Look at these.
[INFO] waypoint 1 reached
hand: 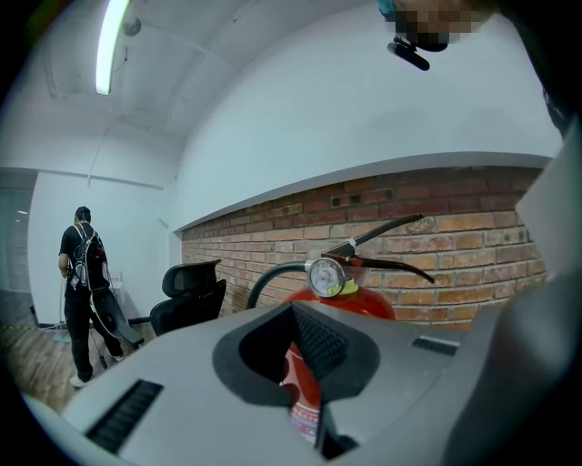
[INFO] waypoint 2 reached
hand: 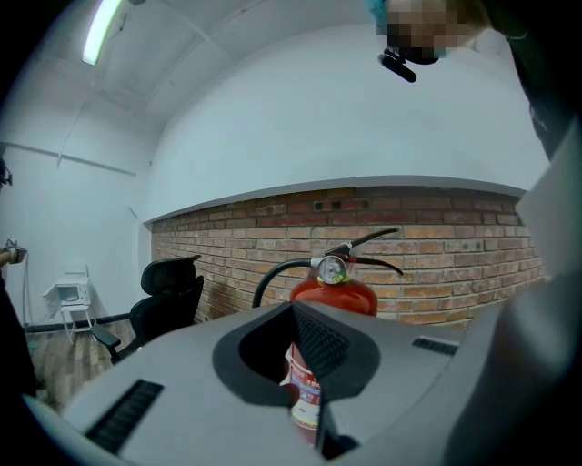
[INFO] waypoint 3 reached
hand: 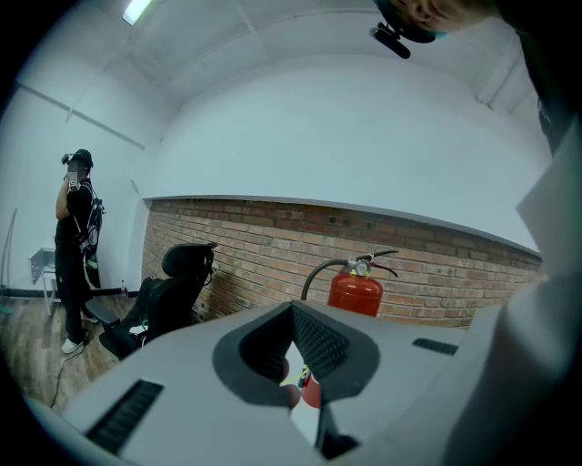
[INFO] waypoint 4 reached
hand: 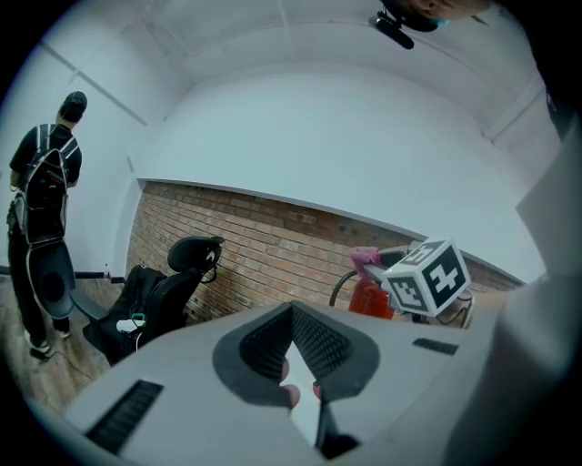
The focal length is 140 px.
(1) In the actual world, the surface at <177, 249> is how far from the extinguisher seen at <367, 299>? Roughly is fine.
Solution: Roughly 0.62 meters.
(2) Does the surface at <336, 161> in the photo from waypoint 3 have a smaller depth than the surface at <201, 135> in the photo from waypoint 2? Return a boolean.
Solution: True
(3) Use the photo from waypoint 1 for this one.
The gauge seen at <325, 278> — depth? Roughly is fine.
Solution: Roughly 0.12 meters.
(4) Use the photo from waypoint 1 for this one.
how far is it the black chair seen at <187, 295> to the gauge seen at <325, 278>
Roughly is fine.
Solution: Roughly 0.66 meters.
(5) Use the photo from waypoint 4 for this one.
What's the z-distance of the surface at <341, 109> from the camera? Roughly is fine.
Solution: Roughly 0.71 meters.
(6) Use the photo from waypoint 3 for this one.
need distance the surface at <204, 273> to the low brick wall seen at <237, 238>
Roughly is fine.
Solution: Roughly 0.33 meters.
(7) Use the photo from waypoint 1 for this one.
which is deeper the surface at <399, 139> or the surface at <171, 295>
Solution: The surface at <171, 295>.
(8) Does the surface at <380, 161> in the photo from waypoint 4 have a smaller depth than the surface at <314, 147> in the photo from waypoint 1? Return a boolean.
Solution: False
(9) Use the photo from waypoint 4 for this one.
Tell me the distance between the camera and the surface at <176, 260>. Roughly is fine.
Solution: Roughly 0.41 meters.
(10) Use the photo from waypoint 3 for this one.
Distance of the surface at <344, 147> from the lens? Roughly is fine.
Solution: Roughly 0.60 meters.
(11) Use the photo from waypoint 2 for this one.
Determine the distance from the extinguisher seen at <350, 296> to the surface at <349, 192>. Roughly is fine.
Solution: Roughly 0.49 meters.
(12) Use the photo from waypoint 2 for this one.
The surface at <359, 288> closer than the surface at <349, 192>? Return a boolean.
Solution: True
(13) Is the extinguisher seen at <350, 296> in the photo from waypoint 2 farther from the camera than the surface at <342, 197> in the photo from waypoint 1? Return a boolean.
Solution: False
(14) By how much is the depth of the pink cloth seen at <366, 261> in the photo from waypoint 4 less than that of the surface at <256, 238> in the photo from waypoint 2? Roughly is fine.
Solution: 0.44 meters.
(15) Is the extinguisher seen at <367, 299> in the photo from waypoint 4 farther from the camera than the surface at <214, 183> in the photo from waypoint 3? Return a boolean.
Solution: False
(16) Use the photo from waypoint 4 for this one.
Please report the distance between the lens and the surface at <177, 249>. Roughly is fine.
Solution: Roughly 0.41 meters.
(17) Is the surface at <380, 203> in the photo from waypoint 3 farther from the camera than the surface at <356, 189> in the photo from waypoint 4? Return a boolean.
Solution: False
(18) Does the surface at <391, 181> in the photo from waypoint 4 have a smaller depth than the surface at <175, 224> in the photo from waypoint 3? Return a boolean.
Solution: True
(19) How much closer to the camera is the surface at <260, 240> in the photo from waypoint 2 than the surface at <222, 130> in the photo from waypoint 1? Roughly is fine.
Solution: 0.19 meters.
